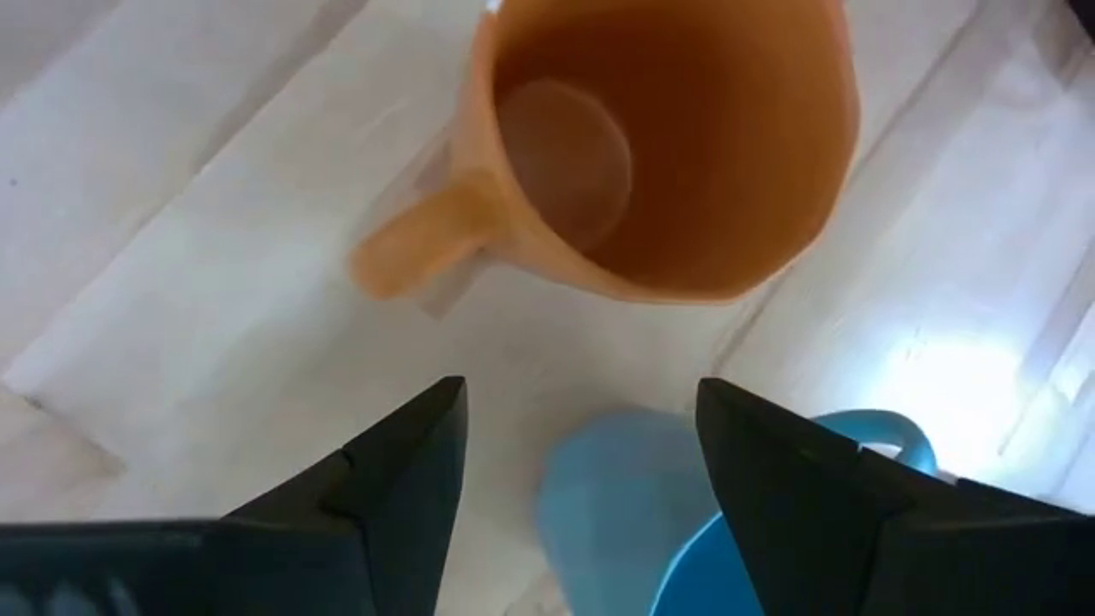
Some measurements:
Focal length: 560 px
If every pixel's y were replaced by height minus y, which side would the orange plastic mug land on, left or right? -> right
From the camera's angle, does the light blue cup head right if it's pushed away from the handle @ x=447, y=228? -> yes
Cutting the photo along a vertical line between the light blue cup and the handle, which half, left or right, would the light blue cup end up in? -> right
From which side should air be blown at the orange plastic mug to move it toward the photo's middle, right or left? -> right
